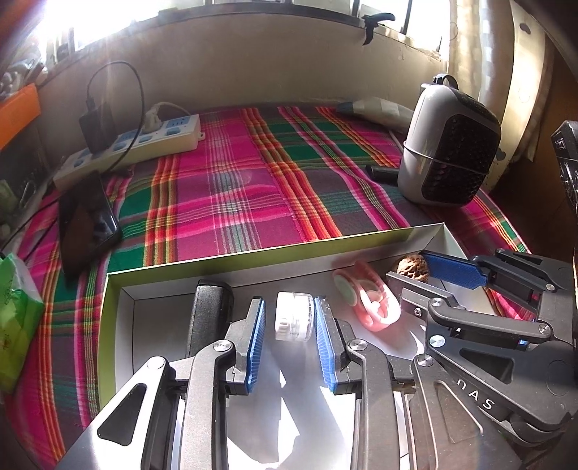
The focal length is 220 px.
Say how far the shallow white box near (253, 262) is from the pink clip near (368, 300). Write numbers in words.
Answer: seven centimetres
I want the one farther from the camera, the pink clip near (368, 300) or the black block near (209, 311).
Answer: the pink clip
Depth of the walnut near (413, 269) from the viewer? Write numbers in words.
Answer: thirteen centimetres
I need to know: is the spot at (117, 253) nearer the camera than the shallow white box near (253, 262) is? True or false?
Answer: false
